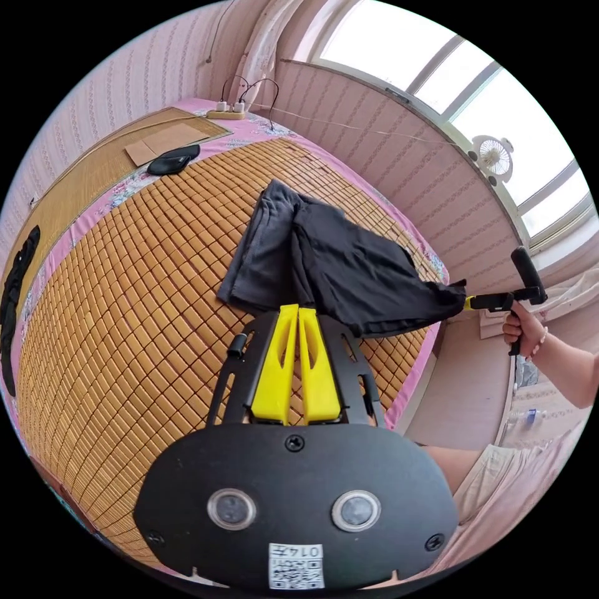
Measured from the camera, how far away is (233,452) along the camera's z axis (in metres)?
0.042

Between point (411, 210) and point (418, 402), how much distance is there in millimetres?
1553

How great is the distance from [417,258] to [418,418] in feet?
4.159

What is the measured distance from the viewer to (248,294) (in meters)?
0.345

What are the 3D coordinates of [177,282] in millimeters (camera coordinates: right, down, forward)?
(-265, -50, 319)

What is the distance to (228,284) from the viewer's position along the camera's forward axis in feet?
1.134

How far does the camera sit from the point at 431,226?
1051mm

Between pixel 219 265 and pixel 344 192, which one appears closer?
pixel 219 265

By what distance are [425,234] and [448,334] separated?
99.0 centimetres

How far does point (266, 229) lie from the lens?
0.380 m

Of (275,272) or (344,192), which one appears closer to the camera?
(275,272)

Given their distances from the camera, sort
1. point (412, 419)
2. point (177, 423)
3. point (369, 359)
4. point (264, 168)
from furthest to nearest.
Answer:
point (412, 419)
point (264, 168)
point (369, 359)
point (177, 423)

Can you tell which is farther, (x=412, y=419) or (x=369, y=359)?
(x=412, y=419)

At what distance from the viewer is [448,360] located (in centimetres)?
117.3

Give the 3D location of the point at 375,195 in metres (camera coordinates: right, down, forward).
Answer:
(0.315, -0.468, 0.624)

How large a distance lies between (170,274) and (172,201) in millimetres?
238

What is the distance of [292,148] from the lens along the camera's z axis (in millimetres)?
574

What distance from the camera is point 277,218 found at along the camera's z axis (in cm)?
39.6

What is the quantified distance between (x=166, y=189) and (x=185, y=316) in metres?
0.412

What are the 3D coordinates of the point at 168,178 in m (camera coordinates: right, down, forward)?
(-0.426, -0.409, 0.373)

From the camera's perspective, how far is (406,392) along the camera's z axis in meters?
0.410

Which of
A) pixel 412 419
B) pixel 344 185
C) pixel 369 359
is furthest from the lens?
pixel 412 419

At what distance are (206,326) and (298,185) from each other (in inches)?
20.14
